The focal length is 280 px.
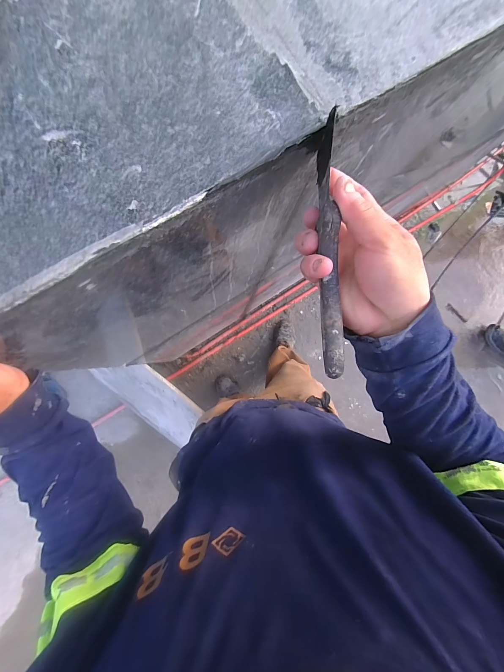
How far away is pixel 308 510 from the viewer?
0.240m

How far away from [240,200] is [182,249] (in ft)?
0.237

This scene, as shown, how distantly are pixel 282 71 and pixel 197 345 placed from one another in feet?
3.663

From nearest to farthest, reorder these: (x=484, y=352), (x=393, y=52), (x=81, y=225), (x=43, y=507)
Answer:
(x=81, y=225), (x=393, y=52), (x=43, y=507), (x=484, y=352)

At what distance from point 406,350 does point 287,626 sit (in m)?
0.193

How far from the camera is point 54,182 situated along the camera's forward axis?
0.665ft

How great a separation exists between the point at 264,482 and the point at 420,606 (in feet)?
0.539

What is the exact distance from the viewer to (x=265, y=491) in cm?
28.3

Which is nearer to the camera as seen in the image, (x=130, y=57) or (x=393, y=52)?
(x=130, y=57)

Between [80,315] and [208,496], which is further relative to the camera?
[208,496]

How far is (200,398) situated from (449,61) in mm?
1284

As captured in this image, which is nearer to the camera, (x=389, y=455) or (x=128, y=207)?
(x=128, y=207)

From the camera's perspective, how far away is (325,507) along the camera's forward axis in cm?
23.3

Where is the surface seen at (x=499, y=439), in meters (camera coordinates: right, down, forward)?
(0.231, 0.097, 0.266)

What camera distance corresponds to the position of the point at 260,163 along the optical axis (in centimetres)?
22.1

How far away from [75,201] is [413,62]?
0.963ft

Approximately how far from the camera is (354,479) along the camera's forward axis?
258mm

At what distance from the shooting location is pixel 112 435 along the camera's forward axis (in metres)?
1.279

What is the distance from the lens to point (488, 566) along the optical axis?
161 mm

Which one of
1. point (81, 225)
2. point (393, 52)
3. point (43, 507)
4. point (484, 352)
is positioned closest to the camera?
point (81, 225)

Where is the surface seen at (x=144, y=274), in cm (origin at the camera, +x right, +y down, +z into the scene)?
(-10.4, -6.0, 27.5)

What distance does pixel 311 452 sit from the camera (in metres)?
0.314

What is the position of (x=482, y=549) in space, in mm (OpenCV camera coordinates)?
(137, 127, 169)
